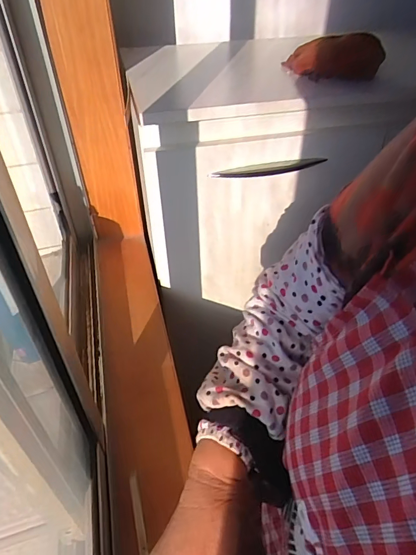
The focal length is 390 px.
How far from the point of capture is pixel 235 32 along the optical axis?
885 millimetres

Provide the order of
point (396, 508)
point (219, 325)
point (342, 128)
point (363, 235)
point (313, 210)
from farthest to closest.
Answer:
point (219, 325)
point (313, 210)
point (342, 128)
point (363, 235)
point (396, 508)

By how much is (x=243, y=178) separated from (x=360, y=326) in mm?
493

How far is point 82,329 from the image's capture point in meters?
0.722

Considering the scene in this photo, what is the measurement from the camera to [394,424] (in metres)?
0.214

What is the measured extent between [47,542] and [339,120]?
2.438 ft

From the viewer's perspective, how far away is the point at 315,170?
0.724 meters

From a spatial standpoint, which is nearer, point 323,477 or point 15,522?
point 323,477

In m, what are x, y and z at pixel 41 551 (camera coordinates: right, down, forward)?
(-0.200, 0.329, 0.473)

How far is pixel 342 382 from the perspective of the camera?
259 mm

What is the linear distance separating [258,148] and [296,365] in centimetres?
41.6

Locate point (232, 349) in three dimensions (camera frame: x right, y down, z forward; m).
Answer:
(0.024, 0.070, 0.384)

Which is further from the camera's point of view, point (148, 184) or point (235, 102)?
point (148, 184)

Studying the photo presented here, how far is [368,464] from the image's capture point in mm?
224

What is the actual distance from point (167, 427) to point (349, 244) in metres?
0.459

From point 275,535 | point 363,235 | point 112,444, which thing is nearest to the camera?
point 363,235

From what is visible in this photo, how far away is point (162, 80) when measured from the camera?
0.750m

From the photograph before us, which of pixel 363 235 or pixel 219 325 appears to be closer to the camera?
pixel 363 235

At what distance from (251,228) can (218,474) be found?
0.530 meters

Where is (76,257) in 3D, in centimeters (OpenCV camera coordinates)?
(-28.7, -4.5, 86.3)

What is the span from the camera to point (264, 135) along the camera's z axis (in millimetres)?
680

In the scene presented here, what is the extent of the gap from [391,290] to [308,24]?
3.309 feet

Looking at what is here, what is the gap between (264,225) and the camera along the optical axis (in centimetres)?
78.0
